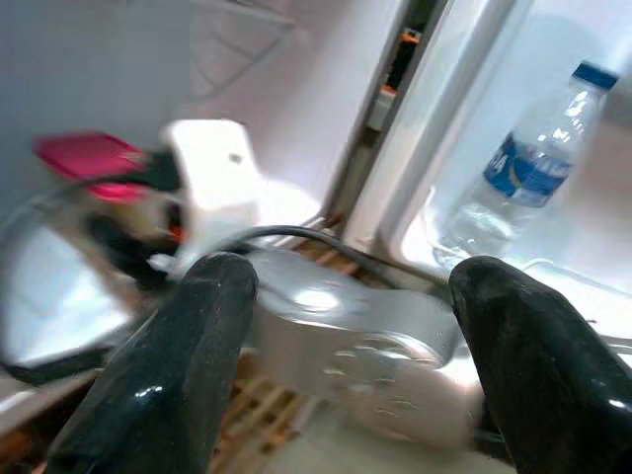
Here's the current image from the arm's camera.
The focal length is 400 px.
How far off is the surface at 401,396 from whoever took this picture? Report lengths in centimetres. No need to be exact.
Around 16 centimetres.
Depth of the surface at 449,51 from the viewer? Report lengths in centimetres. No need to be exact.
Around 33 centimetres.
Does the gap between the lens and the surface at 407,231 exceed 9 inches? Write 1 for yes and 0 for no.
1
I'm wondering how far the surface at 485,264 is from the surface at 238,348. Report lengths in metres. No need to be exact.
Around 0.06 metres.
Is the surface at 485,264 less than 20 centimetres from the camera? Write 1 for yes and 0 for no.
1
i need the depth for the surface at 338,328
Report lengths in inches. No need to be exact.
Around 6 inches.
